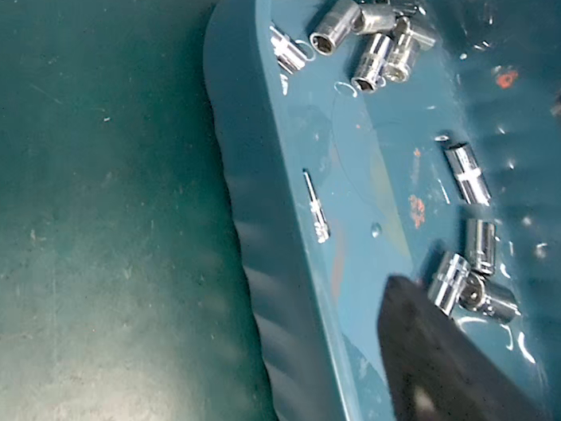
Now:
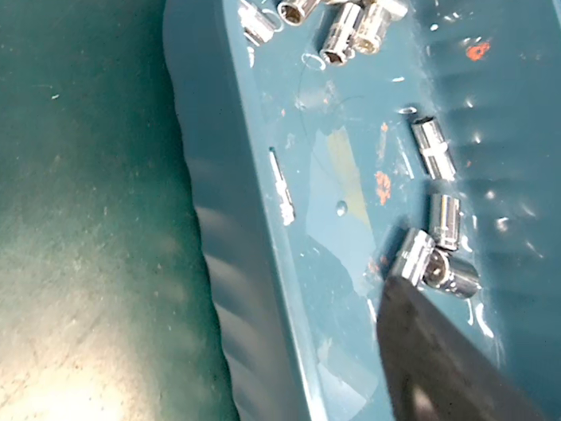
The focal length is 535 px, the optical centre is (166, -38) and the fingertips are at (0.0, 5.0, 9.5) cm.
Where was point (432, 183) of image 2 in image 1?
[467, 208]
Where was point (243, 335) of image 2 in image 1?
[283, 342]
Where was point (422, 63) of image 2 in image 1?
[453, 91]
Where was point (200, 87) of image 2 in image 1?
[237, 111]
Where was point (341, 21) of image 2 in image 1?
[372, 51]
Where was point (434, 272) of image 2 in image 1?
[471, 296]
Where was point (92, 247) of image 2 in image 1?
[141, 257]
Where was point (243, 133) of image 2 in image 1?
[277, 155]
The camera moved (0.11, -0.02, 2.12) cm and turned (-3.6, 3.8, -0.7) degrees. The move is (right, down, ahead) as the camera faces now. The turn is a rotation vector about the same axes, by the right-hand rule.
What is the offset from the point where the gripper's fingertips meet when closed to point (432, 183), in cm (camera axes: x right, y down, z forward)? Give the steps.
In image 1: (467, 208)
Lens distortion: small
Without the rotation = (467, 208) rotated by (3.6, -3.8, 0.7) degrees = (412, 164)
Shift in x = 412 - 432 = -20 px
Pixels from centre = 412 - 166 = 246 px
Depth = (focal length * move right - pixels from centre * move ahead) / shift = (535 * 0.11 - 246 * 2.12) / (-20) = (58.85 - 521.52) / (-20) = -462.67 / (-20) = 23.1 cm
Right of the camera ≈ 11.5 cm
Down from the camera ≈ 8.9 cm
Offset = (right, down, depth) - fingertips = (11.5, 8.9, 23.1) - (0.0, 5.0, 9.5) = (11.5, 3.9, 13.6) cm
Between the fingers? no
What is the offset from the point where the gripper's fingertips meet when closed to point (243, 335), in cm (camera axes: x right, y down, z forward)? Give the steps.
In image 1: (283, 342)
Lens distortion: small
Without the rotation = (283, 342) rotated by (3.6, -3.8, 0.7) degrees = (238, 291)
Shift in y = 291 - 335 = -44 px
Pixels from centre = 291 - (-38) = 329 px
Depth = (focal length * move down - pixels from centre * move ahead) / shift = (535 * (-0.02) - 329 * 2.12) / (-44) = (-10.7 - 697.48) / (-44) = -708.18 / (-44) = 16.1 cm
Right of the camera ≈ 2.3 cm
Down from the camera ≈ 10.5 cm
Offset = (right, down, depth) - fingertips = (2.3, 10.5, 16.1) - (0.0, 5.0, 9.5) = (2.3, 5.5, 6.6) cm
Between the fingers? no
